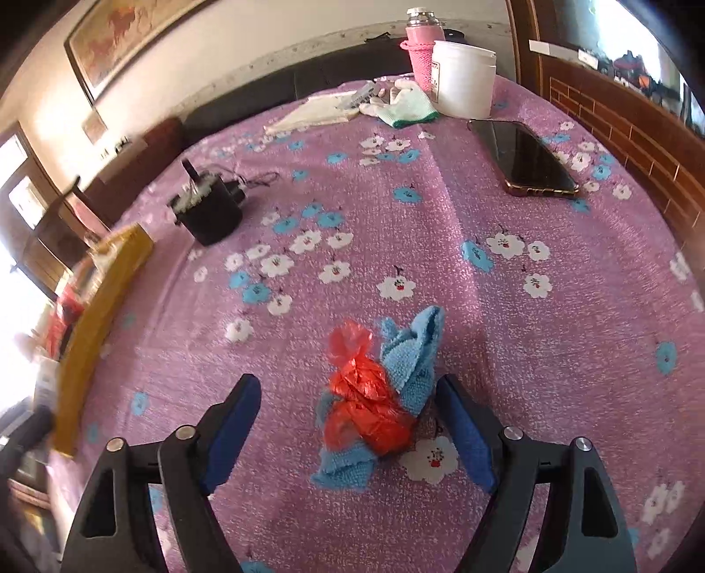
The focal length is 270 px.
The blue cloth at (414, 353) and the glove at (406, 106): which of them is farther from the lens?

the glove

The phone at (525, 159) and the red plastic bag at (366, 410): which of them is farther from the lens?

the phone

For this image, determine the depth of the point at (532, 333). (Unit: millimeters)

118 mm

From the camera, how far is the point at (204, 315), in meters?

0.190 m

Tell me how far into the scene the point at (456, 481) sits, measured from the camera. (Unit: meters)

0.091 m

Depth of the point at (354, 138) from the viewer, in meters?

0.296 m

